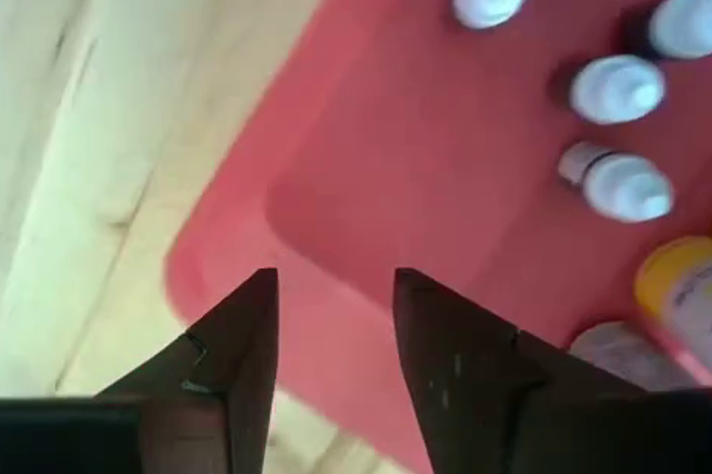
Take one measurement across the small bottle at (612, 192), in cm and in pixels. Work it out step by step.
Physical size ≈ 1.8 cm
Edge pixels: (605, 215), (626, 153)
Apparent size = √((626 − 605)² + (215 − 153)²) = 65 px
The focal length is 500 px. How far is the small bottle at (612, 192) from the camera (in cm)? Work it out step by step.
Depth = focal length × physical size / apparent size = 500 × 1.8 / 65 = 13.8 cm
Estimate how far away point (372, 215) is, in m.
0.192
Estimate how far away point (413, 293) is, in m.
0.096
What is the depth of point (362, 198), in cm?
19.1
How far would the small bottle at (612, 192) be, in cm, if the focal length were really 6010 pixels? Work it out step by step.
Depth = focal length × physical size / apparent size = 6010 × 1.8 / 65 = 166.4 cm
